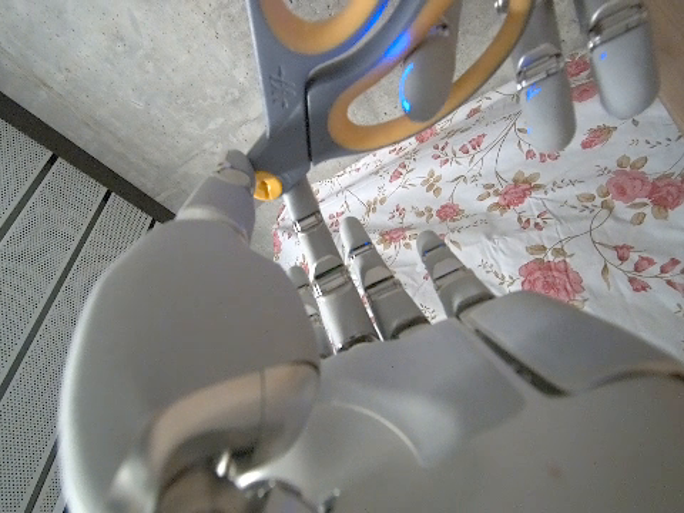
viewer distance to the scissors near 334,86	4 inches
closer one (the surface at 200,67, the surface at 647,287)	The surface at 647,287
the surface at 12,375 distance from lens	33 inches
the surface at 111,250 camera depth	47 inches
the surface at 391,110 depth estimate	39 inches
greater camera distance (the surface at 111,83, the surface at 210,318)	The surface at 111,83
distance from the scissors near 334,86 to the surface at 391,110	38 inches
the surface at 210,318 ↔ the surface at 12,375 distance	51 inches
